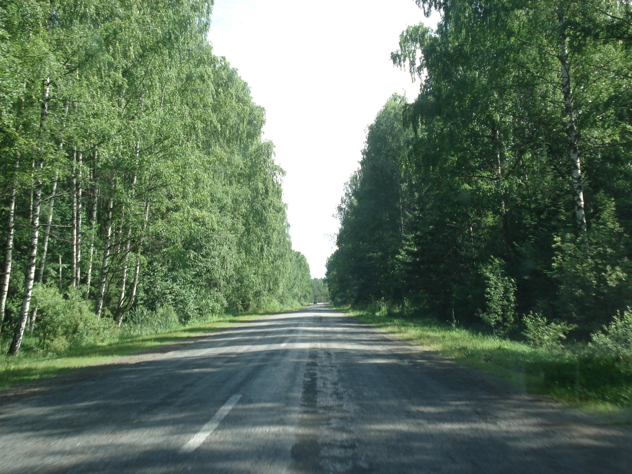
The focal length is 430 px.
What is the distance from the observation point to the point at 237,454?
13.3ft

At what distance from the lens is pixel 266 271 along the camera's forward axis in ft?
111

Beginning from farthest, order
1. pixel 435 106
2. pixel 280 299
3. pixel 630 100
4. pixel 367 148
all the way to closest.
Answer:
pixel 280 299 → pixel 367 148 → pixel 435 106 → pixel 630 100

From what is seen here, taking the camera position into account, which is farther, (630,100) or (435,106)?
(435,106)

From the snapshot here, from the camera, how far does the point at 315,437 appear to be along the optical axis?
4586 mm

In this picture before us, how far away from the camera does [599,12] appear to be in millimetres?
12508

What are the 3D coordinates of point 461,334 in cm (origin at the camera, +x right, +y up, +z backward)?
(494, -333, -1470)

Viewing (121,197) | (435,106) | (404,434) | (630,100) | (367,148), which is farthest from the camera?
(367,148)

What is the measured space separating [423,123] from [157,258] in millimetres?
15007

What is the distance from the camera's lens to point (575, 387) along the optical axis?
6.64 metres

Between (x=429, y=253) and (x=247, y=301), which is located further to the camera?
(x=247, y=301)

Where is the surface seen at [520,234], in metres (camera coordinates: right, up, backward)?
(8.58, 0.11, -18.08)

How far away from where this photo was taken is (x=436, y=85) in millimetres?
20797

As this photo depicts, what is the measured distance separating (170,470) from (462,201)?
1756cm

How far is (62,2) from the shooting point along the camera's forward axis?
13266 mm

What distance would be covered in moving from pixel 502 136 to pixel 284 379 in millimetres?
14863

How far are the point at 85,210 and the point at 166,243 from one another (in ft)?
14.9

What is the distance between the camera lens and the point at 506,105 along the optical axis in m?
16.8

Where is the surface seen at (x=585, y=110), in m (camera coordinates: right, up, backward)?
(8.69, 4.07, -13.90)

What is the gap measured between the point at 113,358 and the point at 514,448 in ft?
31.9

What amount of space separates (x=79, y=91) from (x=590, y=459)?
14096mm

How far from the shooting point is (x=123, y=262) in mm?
19031

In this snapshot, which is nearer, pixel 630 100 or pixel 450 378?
pixel 450 378
